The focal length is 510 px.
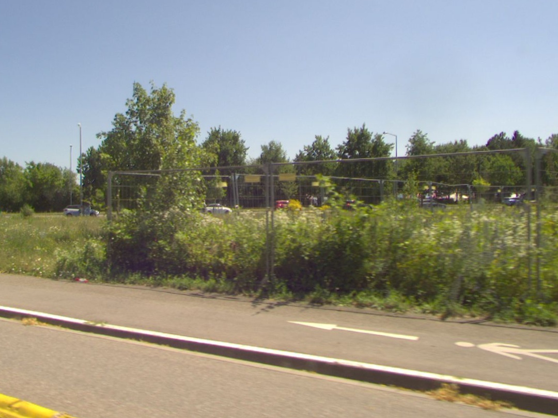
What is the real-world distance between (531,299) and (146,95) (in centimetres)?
1314

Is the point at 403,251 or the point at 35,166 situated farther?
the point at 35,166

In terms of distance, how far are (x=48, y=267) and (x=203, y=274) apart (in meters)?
3.29

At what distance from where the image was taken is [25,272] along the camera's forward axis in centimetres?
958

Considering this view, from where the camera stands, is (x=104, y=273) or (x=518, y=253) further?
(x=104, y=273)

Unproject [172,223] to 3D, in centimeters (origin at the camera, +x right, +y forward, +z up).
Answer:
(-197, 921, -26)

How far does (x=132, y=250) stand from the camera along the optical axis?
959 cm

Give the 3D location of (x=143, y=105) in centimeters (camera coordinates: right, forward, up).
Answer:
(-453, 1656, 337)

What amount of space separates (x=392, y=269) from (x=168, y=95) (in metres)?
11.3

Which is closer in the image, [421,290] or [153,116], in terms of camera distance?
[421,290]

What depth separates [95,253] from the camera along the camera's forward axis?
993 centimetres

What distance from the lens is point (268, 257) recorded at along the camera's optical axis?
814 cm

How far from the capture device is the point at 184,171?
878 centimetres

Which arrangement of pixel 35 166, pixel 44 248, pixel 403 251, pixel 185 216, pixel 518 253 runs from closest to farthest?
pixel 518 253 → pixel 403 251 → pixel 185 216 → pixel 44 248 → pixel 35 166

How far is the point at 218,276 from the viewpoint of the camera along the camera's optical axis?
871cm

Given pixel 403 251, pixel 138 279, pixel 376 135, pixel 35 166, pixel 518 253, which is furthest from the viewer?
pixel 35 166

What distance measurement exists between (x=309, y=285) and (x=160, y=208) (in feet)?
11.4

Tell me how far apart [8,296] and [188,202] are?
11.7 feet

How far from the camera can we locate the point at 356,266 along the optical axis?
769 cm

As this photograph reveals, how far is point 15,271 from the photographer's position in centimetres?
973

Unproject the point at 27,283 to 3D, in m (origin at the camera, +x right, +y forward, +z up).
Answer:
(-4.56, 8.65, -1.30)

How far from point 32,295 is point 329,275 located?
15.1ft

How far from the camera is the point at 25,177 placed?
70.7m
